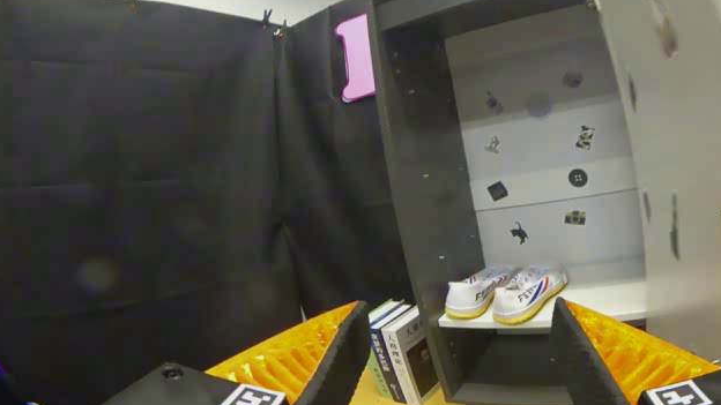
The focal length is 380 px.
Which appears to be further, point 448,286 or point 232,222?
point 232,222

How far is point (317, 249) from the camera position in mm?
1162

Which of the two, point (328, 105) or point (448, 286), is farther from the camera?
point (328, 105)

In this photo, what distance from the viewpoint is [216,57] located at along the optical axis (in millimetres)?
1118

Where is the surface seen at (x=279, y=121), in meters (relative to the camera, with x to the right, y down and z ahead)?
(-0.280, -0.294, 1.217)

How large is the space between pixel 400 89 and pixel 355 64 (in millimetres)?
521

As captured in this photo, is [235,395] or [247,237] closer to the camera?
[235,395]

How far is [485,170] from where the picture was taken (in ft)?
2.456

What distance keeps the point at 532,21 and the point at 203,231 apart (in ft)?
3.444

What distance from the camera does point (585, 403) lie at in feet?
0.284

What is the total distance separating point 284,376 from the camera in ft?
0.331

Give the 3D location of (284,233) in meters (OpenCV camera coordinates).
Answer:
(-0.252, 0.119, 1.231)

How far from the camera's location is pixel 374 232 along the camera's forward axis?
1041 millimetres

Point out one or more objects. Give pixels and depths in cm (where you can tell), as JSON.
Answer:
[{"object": "door", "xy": [688, 109]}, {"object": "shoe cabinet", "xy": [422, 189], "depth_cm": 60.7}]

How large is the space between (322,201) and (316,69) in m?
0.462

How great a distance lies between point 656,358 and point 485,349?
747 millimetres

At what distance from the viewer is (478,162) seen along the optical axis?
75.8 cm

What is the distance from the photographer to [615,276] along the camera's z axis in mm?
530
